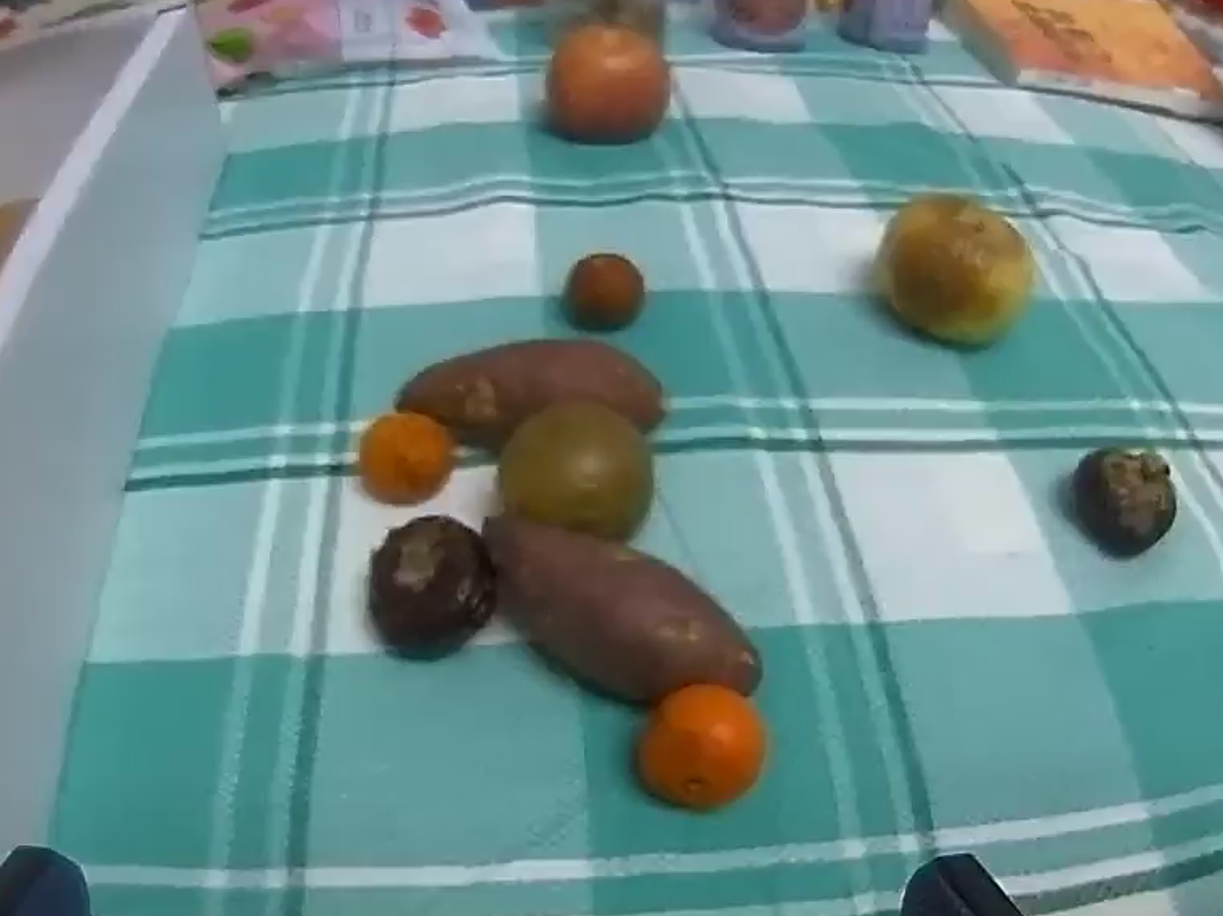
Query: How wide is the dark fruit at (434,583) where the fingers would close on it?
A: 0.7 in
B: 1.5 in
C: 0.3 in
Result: B
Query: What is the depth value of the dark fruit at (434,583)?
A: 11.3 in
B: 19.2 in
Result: A
